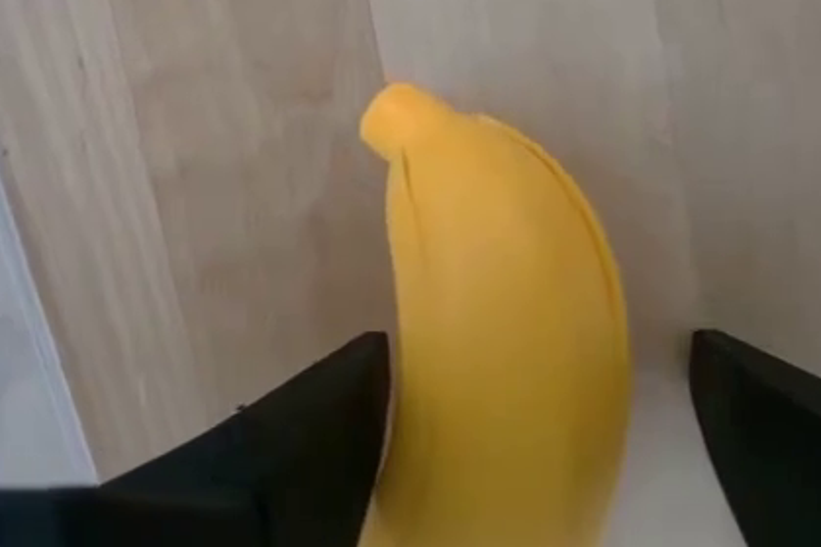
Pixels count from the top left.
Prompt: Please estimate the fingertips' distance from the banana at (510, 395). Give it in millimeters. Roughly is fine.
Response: 18 mm

